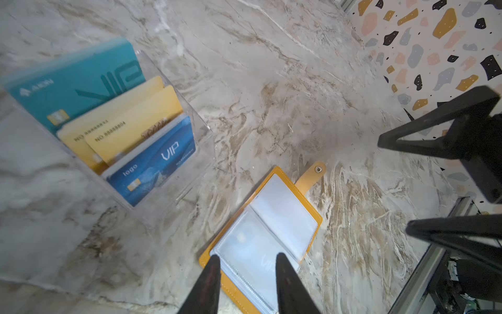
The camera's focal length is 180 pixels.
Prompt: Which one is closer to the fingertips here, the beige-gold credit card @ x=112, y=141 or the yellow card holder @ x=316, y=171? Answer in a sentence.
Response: The beige-gold credit card is nearest.

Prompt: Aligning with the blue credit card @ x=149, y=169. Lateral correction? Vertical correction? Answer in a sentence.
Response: The move is 8.9cm to the left and 1.1cm up.

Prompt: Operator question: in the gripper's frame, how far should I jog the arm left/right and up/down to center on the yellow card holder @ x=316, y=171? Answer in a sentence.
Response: In the end effector's frame, pointing the fingers straight at the yellow card holder @ x=316, y=171 calls for a shift of 10.8cm to the right and 4.2cm down.

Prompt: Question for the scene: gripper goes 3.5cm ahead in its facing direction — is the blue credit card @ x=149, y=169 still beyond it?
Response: yes

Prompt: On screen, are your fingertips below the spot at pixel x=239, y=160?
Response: Yes.

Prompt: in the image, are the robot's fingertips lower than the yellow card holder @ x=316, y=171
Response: Yes.

